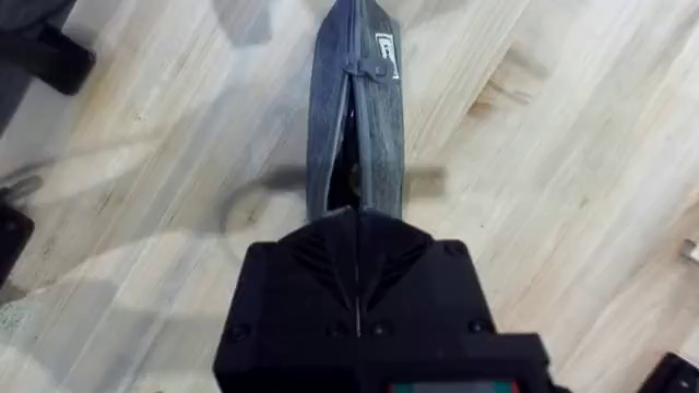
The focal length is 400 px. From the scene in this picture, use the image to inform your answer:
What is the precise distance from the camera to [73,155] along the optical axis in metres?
0.380

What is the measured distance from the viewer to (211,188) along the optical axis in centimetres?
38.5

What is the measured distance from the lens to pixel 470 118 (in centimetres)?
38.1

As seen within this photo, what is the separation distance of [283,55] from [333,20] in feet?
0.236

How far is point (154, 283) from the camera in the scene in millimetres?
393

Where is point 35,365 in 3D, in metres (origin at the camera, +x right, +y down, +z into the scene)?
(-0.320, 0.176, 0.400)

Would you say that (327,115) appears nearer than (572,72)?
Yes

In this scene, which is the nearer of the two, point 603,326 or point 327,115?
point 327,115

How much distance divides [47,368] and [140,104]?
28.3 cm

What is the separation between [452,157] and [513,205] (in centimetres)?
7.7

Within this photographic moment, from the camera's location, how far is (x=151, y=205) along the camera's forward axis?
1.265ft

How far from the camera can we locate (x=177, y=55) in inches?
14.66

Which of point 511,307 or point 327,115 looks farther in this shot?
point 511,307

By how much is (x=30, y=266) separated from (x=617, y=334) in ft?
1.930

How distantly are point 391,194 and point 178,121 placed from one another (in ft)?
0.720

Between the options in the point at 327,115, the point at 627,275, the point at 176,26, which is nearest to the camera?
the point at 327,115

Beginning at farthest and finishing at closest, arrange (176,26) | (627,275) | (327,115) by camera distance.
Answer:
1. (627,275)
2. (176,26)
3. (327,115)

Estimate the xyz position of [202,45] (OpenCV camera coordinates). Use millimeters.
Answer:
(-141, -136, 372)

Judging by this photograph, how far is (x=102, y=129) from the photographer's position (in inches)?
14.89

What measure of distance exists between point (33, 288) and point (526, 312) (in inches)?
19.27

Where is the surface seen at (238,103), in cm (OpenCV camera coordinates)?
(-10.9, -8.3, 37.7)

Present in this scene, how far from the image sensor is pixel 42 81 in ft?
1.223

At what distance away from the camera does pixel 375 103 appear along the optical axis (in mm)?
290
